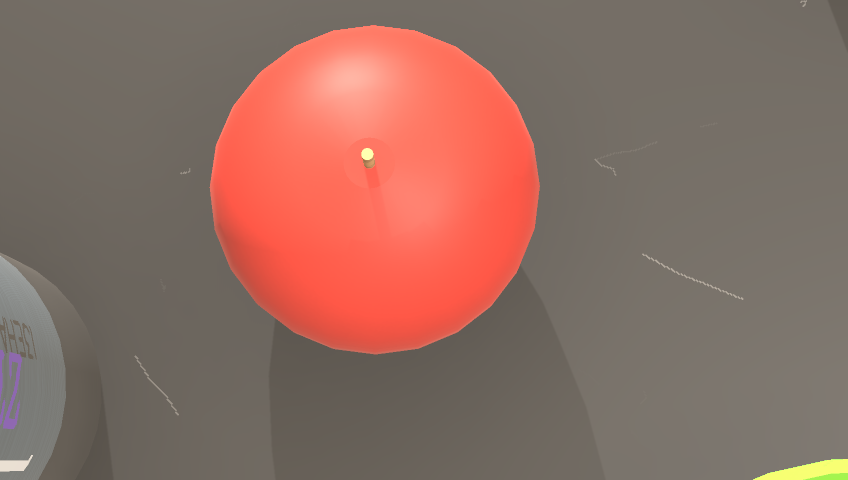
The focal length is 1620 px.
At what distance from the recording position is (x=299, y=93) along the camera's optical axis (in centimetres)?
35.2

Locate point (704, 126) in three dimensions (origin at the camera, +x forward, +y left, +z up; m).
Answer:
(0.416, -0.072, 0.029)

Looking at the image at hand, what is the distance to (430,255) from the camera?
34.7 cm

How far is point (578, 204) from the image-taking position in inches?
16.30

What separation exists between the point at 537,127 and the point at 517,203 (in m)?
0.06

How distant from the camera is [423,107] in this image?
1.143ft

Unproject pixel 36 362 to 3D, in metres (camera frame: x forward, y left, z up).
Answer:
(0.342, 0.082, -0.026)

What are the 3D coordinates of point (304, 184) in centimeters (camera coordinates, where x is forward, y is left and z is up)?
(34.6, 2.6, 1.2)

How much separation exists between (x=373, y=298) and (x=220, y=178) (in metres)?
0.04

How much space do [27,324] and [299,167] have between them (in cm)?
6.6

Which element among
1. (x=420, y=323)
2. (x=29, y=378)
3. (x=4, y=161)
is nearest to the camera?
(x=29, y=378)

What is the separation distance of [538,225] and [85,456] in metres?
0.13

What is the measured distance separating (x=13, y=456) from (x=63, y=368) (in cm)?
3.7

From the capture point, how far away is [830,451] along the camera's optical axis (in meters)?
0.41

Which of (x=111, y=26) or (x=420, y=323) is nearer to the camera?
(x=420, y=323)

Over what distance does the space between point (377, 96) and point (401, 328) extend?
0.170 ft

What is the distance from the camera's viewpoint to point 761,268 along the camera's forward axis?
1.350 feet

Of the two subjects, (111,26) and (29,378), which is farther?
(111,26)

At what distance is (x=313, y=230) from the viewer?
13.62 inches

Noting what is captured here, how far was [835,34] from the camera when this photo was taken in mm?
419

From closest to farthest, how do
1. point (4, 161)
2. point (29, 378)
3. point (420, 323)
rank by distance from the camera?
point (29, 378) → point (420, 323) → point (4, 161)

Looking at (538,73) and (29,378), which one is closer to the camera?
(29,378)

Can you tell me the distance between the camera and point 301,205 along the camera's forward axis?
0.35 meters
